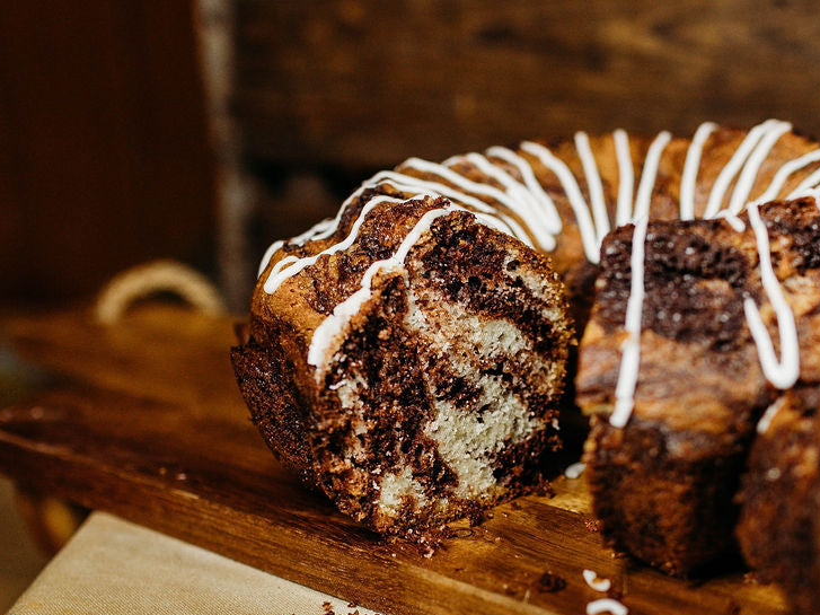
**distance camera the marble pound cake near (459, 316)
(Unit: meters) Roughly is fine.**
0.41 m.

